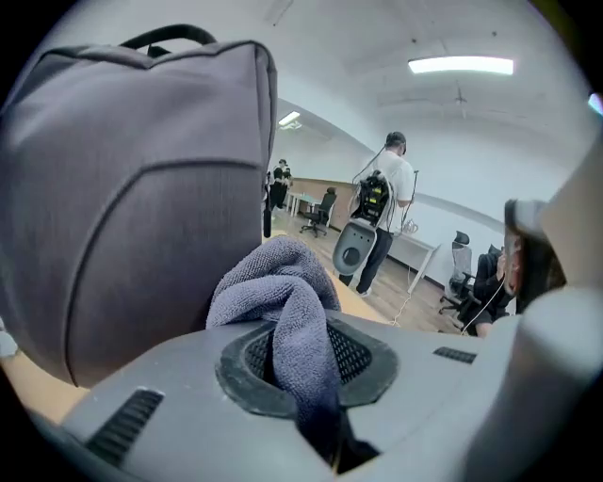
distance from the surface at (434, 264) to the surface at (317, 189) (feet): 12
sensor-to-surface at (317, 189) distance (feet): 15
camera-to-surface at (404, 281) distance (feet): 7
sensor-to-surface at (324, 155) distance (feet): 13
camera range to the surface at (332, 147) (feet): 12
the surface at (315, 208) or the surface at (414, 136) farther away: surface at (315, 208)
